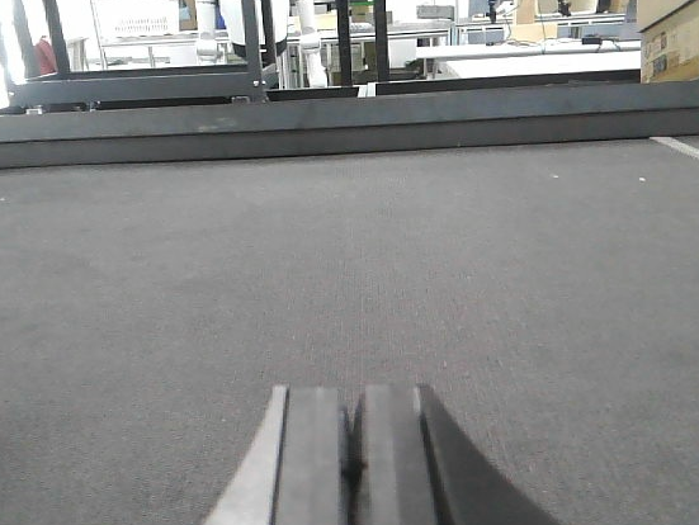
Estimate how far the spot at pixel (306, 127) lies from the spot at pixel (234, 375) in the physical scene. Answer in centimeters. Return JSON.
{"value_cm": 57.8}

Please identify which of the spot at pixel (306, 127) and the spot at pixel (636, 279) is nearest the camera. Return JSON.
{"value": "spot at pixel (636, 279)"}

Give me the range from the camera to the spot at pixel (209, 483). Answer in centimeters. Return JSON.
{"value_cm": 31.0}

Looking at this photo, would you say the spot at pixel (234, 375) is nearer to the camera than the spot at pixel (279, 440)? Return JSON.
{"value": false}

Compute the depth of the spot at pixel (480, 420) in camera coordinates. Answer in centimeters. Return JSON.
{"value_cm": 34.3}

